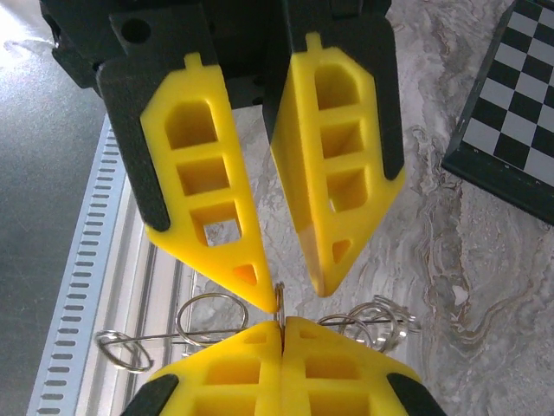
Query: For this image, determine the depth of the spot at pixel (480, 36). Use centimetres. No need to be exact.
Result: 54 centimetres.
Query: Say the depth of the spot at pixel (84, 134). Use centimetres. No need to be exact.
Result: 40 centimetres.
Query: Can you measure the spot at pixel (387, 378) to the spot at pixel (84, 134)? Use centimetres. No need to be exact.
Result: 44 centimetres.
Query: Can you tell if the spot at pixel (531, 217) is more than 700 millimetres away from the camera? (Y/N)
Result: N.
